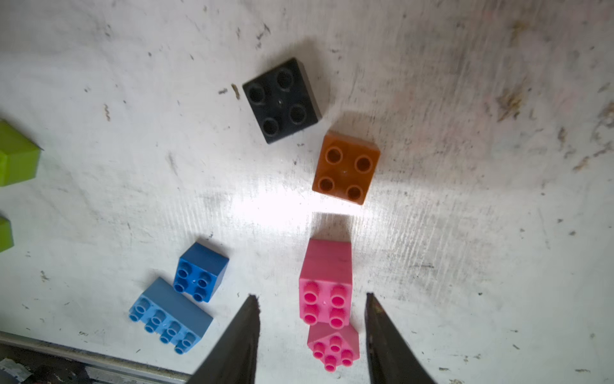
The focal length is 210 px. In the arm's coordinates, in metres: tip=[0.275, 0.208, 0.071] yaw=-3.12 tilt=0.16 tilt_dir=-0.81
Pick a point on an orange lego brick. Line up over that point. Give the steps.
Orange lego brick: at (348, 155)
Where the gripper would land: (323, 228)
Offset right in the image: about 0.013 m
Offset up in the image: about 0.056 m
Image right, in the arm's axes = (cos(yaw), sin(yaw)) = (cos(-3.12), sin(-3.12)) = (-1.000, -0.022)
Image up, in the arm's axes = (-sin(yaw), cos(yaw)) = (0.022, -1.000)
Move = offset right * image right + offset up * image up = 0.013 * (-1.000, -0.022) + 0.056 * (0.022, -1.000) = (-0.012, -0.056) m
Goal = tip + move = (0.275, 0.208) + (-0.012, -0.056) = (0.263, 0.152) m
Length of the move = sqrt((-0.012)^2 + (-0.056)^2) = 0.057 m
Already lined up (within 0.02 m)? 0.057 >= 0.02, so no
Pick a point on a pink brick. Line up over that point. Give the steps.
Pink brick: at (325, 280)
Where the gripper would land: (323, 228)
Offset right in the image: about 0.004 m
Offset up in the image: about -0.010 m
Image right, in the arm's axes = (cos(yaw), sin(yaw)) = (cos(-3.12), sin(-3.12)) = (-1.000, -0.022)
Image up, in the arm's axes = (-sin(yaw), cos(yaw)) = (0.022, -1.000)
Move = offset right * image right + offset up * image up = 0.004 * (-1.000, -0.022) + (-0.010) * (0.022, -1.000) = (-0.004, 0.010) m
Goal = tip + move = (0.275, 0.208) + (-0.004, 0.010) = (0.271, 0.218) m
Length of the move = sqrt((-0.004)^2 + 0.010^2) = 0.011 m
Already lined up (within 0.02 m)? 0.011 < 0.02, so yes
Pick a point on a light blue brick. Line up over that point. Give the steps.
Light blue brick: at (171, 316)
Where the gripper would land: (323, 228)
Offset right in the image: about -0.131 m
Offset up in the image: about -0.083 m
Image right, in the arm's axes = (cos(yaw), sin(yaw)) = (cos(-3.12), sin(-3.12)) = (-1.000, -0.022)
Image up, in the arm's axes = (-sin(yaw), cos(yaw)) = (0.022, -1.000)
Move = offset right * image right + offset up * image up = -0.131 * (-1.000, -0.022) + (-0.083) * (0.022, -1.000) = (0.129, 0.086) m
Goal = tip + move = (0.275, 0.208) + (0.129, 0.086) = (0.404, 0.294) m
Length of the move = sqrt(0.129^2 + 0.086^2) = 0.155 m
Already lined up (within 0.02 m)? 0.155 >= 0.02, so no
